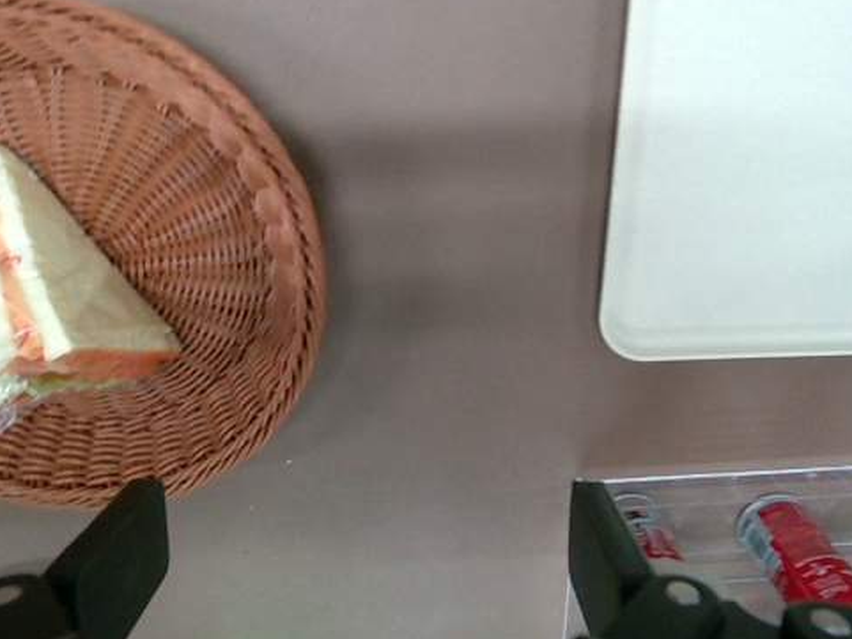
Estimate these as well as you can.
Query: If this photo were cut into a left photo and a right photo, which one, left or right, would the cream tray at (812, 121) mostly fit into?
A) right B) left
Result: A
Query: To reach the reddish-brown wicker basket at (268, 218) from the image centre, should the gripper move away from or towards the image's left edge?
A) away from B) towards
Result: B
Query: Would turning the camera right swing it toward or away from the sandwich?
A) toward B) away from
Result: B
